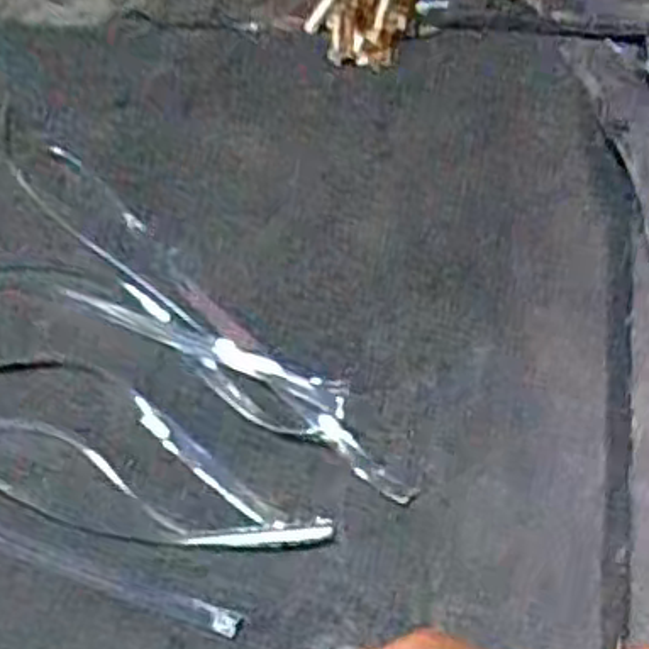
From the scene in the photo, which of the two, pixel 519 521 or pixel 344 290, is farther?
pixel 344 290

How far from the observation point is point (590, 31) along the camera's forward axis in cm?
94.7

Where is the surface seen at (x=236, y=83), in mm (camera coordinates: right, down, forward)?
(-77, -212, 967)

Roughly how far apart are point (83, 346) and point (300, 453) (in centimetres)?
19.6

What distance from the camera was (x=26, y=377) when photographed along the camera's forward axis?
2.548 ft

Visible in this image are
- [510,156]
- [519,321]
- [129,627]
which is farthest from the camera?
[510,156]

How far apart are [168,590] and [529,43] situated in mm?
593

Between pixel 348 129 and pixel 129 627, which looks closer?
pixel 129 627

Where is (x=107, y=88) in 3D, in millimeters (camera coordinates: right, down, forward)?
(-206, -223, 1051)

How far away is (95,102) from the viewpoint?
3.444 feet

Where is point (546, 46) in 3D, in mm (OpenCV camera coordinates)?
(200, -246, 946)

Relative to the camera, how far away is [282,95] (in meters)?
0.956

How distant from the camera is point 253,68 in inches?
38.54

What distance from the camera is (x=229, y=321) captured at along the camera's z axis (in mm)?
787

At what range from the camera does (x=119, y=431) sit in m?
0.734

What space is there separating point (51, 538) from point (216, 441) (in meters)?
0.126

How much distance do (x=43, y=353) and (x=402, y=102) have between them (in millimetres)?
403

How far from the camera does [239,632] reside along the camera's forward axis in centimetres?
63.6

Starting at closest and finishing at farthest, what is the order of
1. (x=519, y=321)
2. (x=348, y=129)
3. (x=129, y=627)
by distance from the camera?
(x=129, y=627), (x=519, y=321), (x=348, y=129)

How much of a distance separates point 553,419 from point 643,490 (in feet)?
0.264

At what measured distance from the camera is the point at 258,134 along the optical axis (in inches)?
36.42

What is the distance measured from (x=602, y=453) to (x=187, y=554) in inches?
11.29
